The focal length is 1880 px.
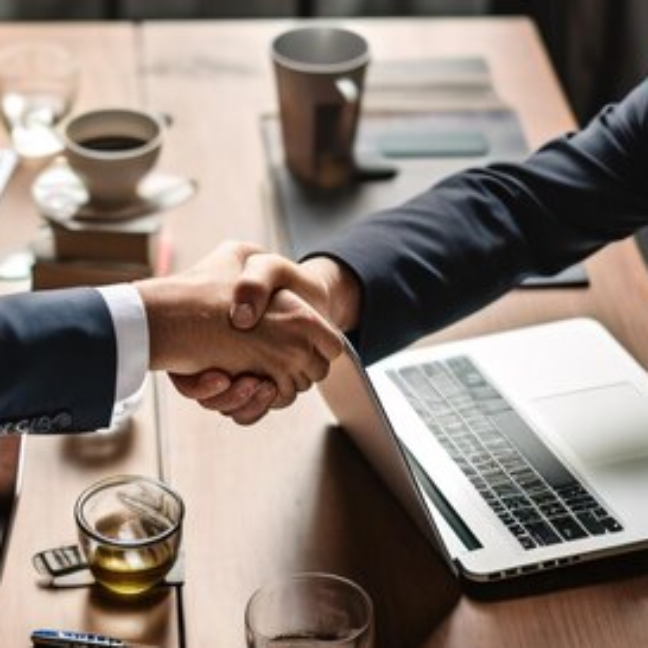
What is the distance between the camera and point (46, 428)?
1.71m

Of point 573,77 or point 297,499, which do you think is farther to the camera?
point 573,77

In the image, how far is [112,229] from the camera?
2011 mm

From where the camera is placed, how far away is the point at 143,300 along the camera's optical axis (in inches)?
69.0

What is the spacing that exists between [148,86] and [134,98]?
0.14 ft

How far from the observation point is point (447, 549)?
1630 mm

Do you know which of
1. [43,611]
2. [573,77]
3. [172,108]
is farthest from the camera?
[573,77]

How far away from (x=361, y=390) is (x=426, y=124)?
0.80 metres

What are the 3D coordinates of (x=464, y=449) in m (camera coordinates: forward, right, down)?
(1.77, 0.13, 0.12)

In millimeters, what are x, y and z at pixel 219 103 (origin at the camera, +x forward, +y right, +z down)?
(2444, -135, -285)

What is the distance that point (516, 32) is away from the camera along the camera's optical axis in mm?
2686

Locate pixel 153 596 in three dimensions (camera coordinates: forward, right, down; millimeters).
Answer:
(1594, -145, 233)

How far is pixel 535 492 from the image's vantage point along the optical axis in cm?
172

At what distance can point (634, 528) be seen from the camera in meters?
1.67

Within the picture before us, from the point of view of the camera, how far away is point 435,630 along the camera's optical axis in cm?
157

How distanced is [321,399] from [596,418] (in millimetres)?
268

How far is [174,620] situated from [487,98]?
109 cm

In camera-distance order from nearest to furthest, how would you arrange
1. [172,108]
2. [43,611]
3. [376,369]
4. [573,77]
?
[43,611]
[376,369]
[172,108]
[573,77]

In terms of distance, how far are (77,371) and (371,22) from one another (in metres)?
1.16

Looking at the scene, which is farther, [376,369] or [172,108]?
[172,108]

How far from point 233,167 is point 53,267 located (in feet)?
1.30

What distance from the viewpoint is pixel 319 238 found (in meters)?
2.10

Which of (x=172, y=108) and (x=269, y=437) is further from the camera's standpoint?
(x=172, y=108)
